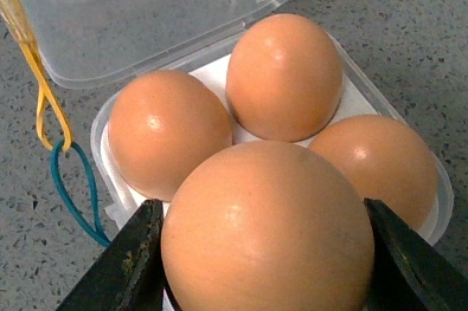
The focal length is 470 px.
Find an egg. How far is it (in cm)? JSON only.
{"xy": [268, 232], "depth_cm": 7.6}
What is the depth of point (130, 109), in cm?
14.1
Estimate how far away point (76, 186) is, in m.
0.189
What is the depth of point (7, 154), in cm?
19.9
